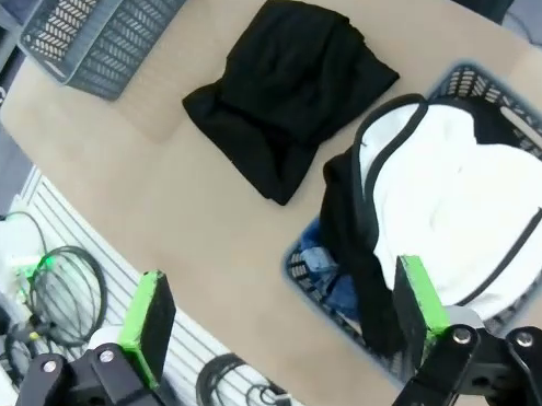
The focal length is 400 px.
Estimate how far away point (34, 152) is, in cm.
67.4
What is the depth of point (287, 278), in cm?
39.4
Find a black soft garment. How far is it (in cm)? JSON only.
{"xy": [302, 74], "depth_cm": 50.3}
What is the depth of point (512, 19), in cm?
136.7
